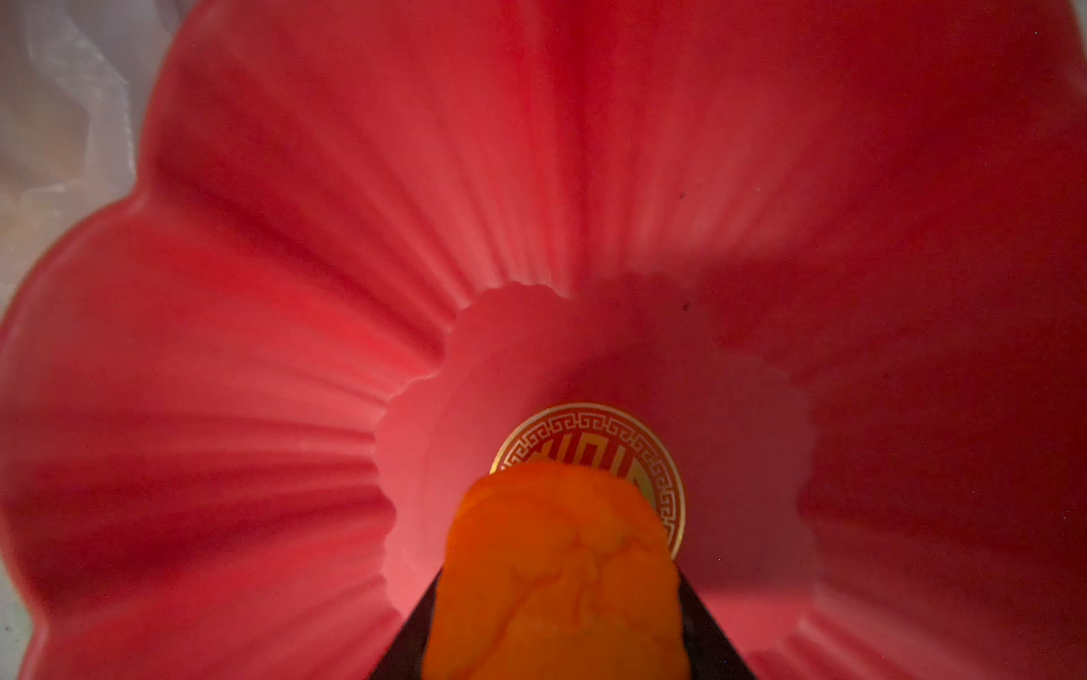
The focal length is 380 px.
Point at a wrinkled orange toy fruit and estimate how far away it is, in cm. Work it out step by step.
Position in the image: (560, 577)
Opposite edges: (443, 571), (676, 571)
Size in the image = 676 − 443 = 233 px
Real size ≈ 4.2 cm
Depth = focal length × real size ÷ size in the image = 380 × 4.2 ÷ 233 = 6.8 cm
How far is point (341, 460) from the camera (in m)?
0.117
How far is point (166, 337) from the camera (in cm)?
8.8
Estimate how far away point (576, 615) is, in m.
0.062
